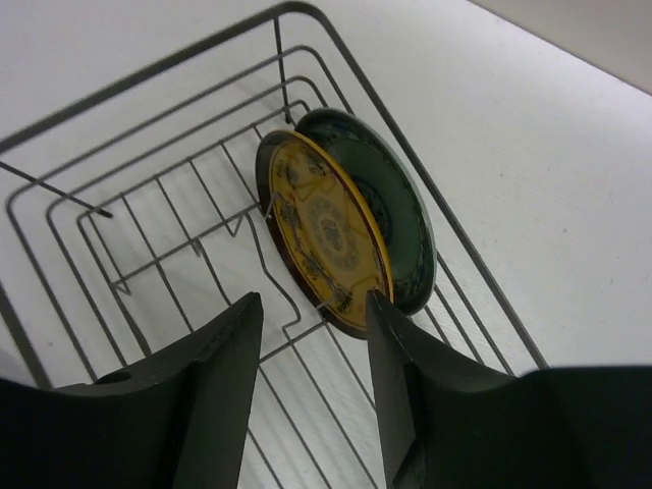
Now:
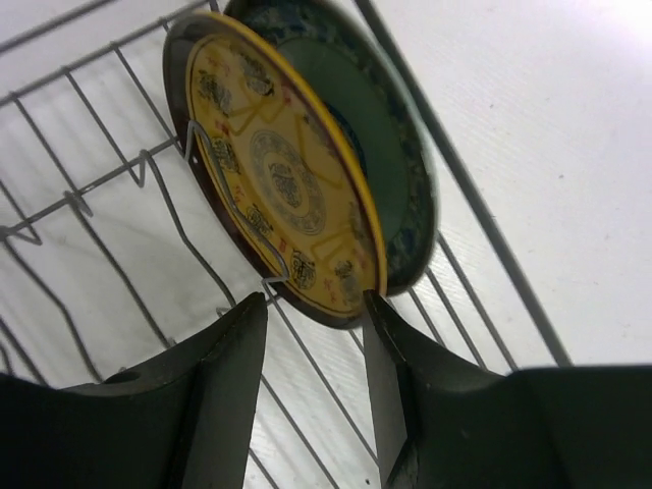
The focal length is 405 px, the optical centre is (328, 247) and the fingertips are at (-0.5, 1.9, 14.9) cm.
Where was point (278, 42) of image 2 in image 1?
[332, 141]
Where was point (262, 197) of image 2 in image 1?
[316, 244]
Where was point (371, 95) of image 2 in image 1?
[393, 175]
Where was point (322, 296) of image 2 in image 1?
[357, 318]
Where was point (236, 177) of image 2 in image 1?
[299, 231]
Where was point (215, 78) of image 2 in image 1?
[289, 165]
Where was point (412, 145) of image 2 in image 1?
[417, 207]
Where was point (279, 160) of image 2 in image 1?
[328, 217]
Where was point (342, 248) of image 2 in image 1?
[370, 278]
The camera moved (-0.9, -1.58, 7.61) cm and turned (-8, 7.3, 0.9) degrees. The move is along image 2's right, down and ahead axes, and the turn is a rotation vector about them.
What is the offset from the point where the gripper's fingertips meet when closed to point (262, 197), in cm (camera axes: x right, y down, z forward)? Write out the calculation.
Match in image 1: (316, 244)
Lens distortion: small, but the parallax is too slight for a reliable depth
Depth by eye ≈ 20.5 cm
Right of the camera = (x - centre x) * depth / focal length = (262 - 328) * 20.5 / 405 = -3.3 cm
Down from the camera = (y - centre y) * depth / focal length = (197 - 247) * 20.5 / 405 = -2.5 cm
Offset = (right, down, depth) - fingertips = (-3.3, -2.5, 20.5) - (-0.5, 1.9, 14.9) = (-2.8, -4.4, 5.6) cm
Between the fingers? no
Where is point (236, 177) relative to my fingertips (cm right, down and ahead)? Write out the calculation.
Match in image 1: (299, 231)
Lens distortion: small
Corrected for the turn = (299, 231) rotated by (8, -7.3, -0.9) degrees = (245, 174)
Disparity in x = 245 - 236 = 9 px, too small to triangulate
Depth by eye ≈ 21.1 cm
Right of the camera = (x - centre x) * depth / focal length = (236 - 328) * 21.1 / 405 = -4.8 cm
Down from the camera = (y - centre y) * depth / focal length = (177 - 247) * 21.1 / 405 = -3.6 cm
Offset = (right, down, depth) - fingertips = (-4.8, -3.6, 21.1) - (-0.5, 1.9, 14.9) = (-4.3, -5.5, 6.2) cm
Between the fingers? no
